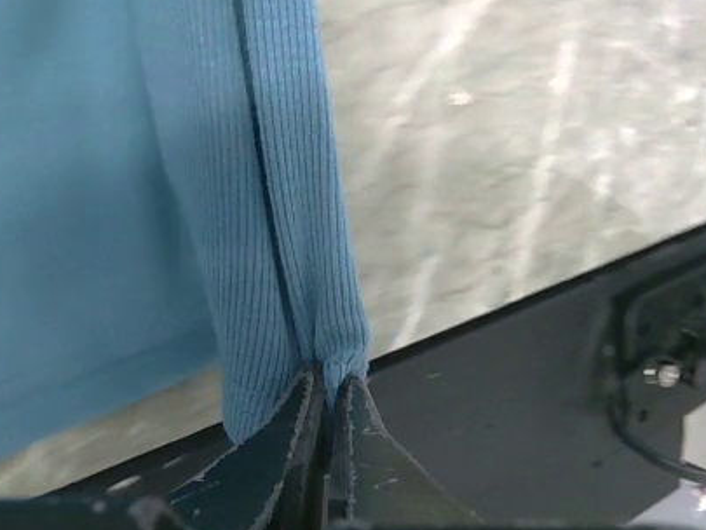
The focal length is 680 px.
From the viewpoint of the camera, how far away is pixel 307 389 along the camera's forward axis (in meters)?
0.129

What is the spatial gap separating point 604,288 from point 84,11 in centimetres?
20.8

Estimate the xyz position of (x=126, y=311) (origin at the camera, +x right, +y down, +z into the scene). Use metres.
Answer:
(-0.055, 0.011, 0.167)

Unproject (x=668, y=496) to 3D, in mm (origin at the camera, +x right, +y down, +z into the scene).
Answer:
(155, 113, 324)

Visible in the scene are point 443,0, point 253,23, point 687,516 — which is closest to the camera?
point 253,23

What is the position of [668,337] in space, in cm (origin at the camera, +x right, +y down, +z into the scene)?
(13.5, 3.1, 28.8)

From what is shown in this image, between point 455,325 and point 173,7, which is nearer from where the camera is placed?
point 173,7

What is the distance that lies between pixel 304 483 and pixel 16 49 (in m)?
0.116

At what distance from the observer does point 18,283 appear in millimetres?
154

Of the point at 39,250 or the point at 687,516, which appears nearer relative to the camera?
the point at 39,250

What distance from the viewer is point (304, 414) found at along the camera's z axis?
114 millimetres

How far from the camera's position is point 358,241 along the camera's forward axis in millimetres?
205

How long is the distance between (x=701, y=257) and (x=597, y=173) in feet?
0.267

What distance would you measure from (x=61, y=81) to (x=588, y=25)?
0.179m

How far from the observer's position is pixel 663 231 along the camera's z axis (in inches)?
11.44

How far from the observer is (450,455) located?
0.238m

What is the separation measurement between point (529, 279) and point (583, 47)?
84mm

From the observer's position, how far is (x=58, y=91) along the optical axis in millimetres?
153

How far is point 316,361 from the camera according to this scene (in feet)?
0.500

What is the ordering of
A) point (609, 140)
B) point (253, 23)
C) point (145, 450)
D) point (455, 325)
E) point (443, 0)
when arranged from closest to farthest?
point (253, 23), point (145, 450), point (443, 0), point (455, 325), point (609, 140)

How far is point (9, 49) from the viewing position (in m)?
0.147

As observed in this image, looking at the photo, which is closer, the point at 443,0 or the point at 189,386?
the point at 189,386

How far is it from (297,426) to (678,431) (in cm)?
26.6
